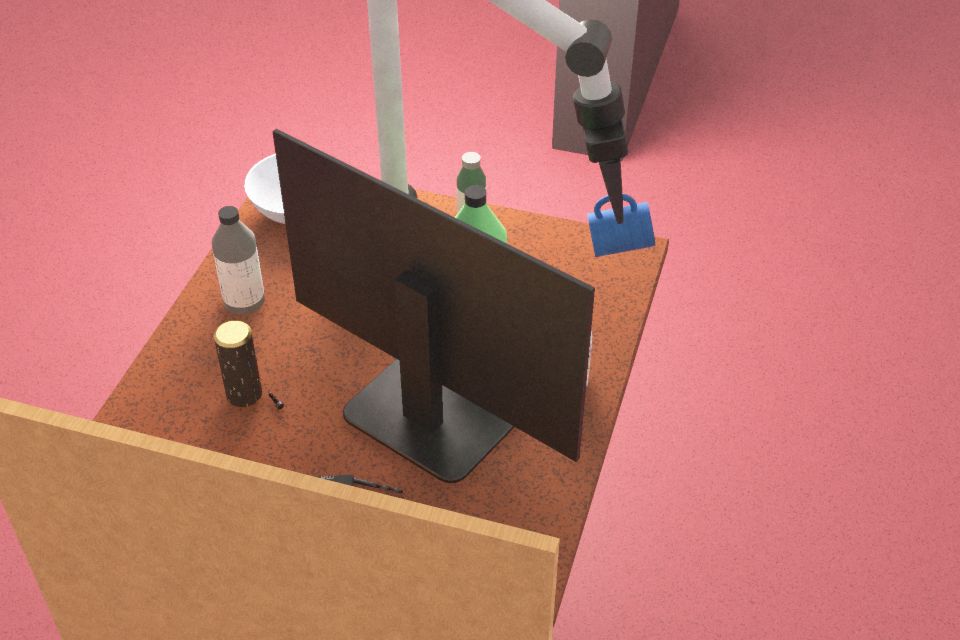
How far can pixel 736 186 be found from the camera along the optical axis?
10.640ft

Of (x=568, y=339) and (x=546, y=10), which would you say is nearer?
(x=568, y=339)

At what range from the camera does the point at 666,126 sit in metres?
3.428

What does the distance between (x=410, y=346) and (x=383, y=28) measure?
17.62 inches

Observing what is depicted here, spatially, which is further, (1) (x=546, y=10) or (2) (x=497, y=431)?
(2) (x=497, y=431)

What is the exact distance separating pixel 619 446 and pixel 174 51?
1913 millimetres

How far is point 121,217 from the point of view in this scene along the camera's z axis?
3.152m

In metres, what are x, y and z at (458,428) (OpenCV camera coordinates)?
(-0.031, 0.156, 1.803)

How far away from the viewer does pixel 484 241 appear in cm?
150.9

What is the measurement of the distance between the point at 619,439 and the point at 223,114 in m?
1.535

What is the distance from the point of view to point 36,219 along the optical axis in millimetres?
3146

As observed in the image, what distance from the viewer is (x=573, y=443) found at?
163.7cm

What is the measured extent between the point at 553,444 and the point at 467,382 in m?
0.147

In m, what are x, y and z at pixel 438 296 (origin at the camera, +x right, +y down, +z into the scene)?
(-0.054, -0.031, 1.630)

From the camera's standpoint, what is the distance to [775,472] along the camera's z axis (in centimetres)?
257.9

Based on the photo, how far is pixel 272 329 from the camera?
1959mm

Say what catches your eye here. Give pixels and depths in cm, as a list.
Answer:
- bottle (237, 264): 190.8 cm
- monitor (436, 317): 165.1 cm

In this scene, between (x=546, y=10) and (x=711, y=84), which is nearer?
(x=546, y=10)
